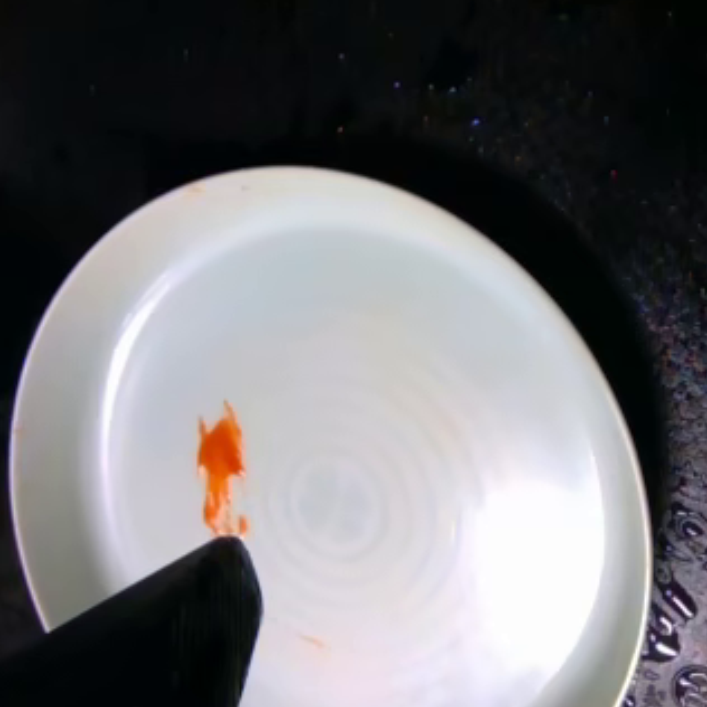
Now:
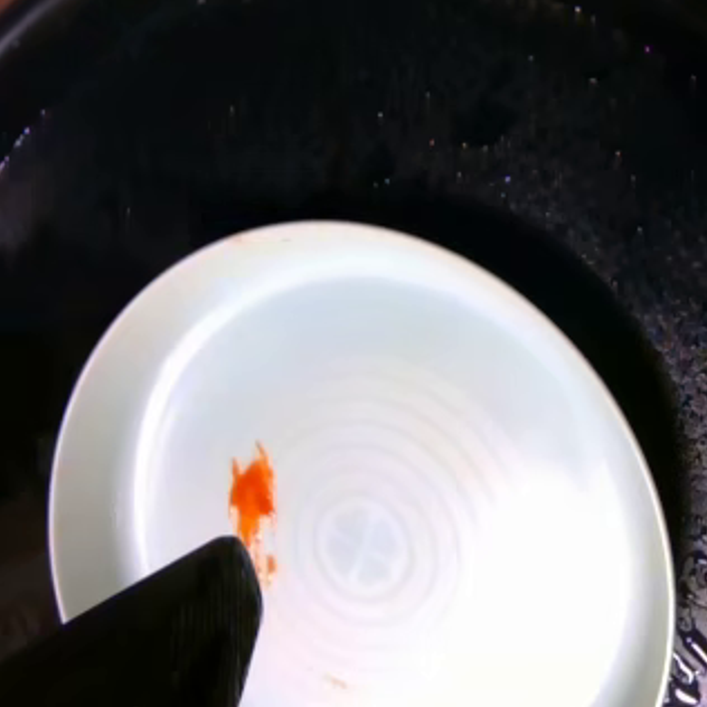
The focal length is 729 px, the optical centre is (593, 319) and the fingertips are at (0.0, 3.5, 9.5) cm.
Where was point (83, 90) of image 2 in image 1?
[29, 34]
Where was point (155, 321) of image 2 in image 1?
[112, 274]
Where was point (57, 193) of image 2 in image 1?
[4, 145]
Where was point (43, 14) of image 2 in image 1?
out of view
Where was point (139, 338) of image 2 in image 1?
[96, 293]
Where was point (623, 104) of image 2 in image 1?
[595, 41]
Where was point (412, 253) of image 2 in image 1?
[382, 202]
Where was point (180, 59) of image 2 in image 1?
out of view
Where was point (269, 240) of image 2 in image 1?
[230, 188]
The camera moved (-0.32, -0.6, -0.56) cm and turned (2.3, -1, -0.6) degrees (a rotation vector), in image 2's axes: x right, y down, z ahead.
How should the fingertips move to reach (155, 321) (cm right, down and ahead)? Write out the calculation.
Same point in image 1: (112, 274)
Lens distortion: small
With the camera's turn undone = (112, 274) rotated by (-2.3, 1, 0.6) degrees = (131, 299)
Shift in x = 131 − 155 = -24 px
Pixels from centre = 131 − 593 = -462 px
Depth = (focal length × move right − pixels from centre × move ahead) ÷ shift = (729 × (-0.32) − (-462) × (-0.56)) ÷ (-24) = (-233.28 − 258.72) ÷ (-24) = -492 ÷ (-24) = 20.5 cm
Right of the camera = (x − centre x) × depth ÷ focal length = (155 − 593) × 20.5 ÷ 729 = -12.3 cm
Down from the camera = (y − centre y) × depth ÷ focal length = (321 − 319) × 20.5 ÷ 729 = 0.1 cm
From the fingertips = (right, down, depth) − fingertips = (-12.3, 0.1, 20.5) − (0.0, 3.5, 9.5) = (-12.3, -3.4, 11.0) cm
Between the fingers? no
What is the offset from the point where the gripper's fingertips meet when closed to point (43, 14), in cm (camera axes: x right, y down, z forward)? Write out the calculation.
Same point in image 1: out of view, so can't triangulate
Estimated depth ≈ 20.9 cm
Right of the camera ≈ -16.0 cm
Down from the camera ≈ -8.9 cm
From the fingertips = (right, down, depth) − fingertips = (-16.0, -8.9, 20.9) − (0.0, 3.5, 9.5) = (-16.0, -12.4, 11.4) cm
Between the fingers? no
